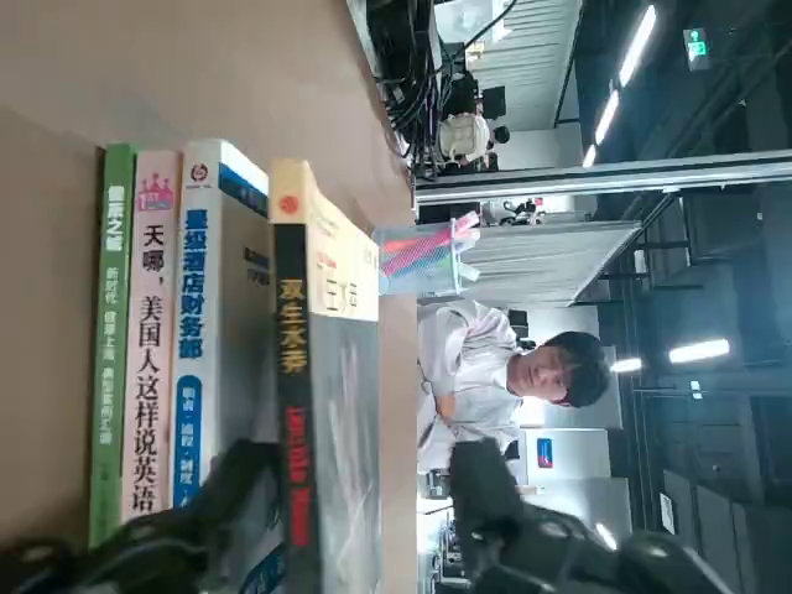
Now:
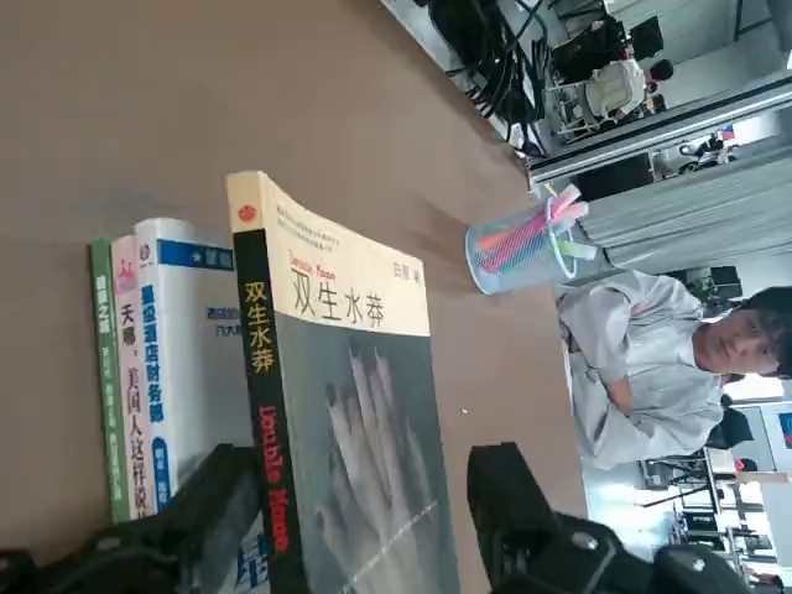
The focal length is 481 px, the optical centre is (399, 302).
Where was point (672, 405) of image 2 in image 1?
[484, 420]
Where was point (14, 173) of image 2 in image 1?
[36, 35]
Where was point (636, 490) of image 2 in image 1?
[422, 499]
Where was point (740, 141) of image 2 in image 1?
[546, 210]
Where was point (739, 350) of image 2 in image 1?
[541, 379]
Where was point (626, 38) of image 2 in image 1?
[479, 97]
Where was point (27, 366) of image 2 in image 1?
[27, 272]
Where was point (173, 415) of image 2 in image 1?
[216, 354]
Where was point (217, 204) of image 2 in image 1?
hidden
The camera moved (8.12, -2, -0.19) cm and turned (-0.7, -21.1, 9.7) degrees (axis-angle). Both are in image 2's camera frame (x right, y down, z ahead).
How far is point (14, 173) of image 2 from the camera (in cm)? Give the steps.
Match in image 1: (36, 35)
Lens distortion: small
Corrected for the turn = (36, 35) rotated by (0.7, 21.1, -9.7) degrees = (229, 117)
Disparity in x = 229 - 14 = 215 px
Pixels from centre = 229 - 399 = -170 px
Depth = (focal length · move right - pixels from centre · move ahead) / disparity = (481 · 8.12 - (-170) · (-0.19)) / 215 = (3905.72 - 32.3) / 215 = 3873.42 / 215 = 18.0 cm
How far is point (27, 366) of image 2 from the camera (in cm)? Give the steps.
Match in image 1: (27, 272)
Lens distortion: small
Corrected for the turn = (27, 272) rotated by (0.7, 21.1, -9.7) degrees = (255, 311)
Disparity in x = 255 - 27 = 228 px
Pixels from centre = 255 - 399 = -144 px
Depth = (focal length · move right - pixels from centre · move ahead) / disparity = (481 · 8.12 - (-144) · (-0.19)) / 228 = (3905.72 - 27.36) / 228 = 3878.36 / 228 = 17.0 cm
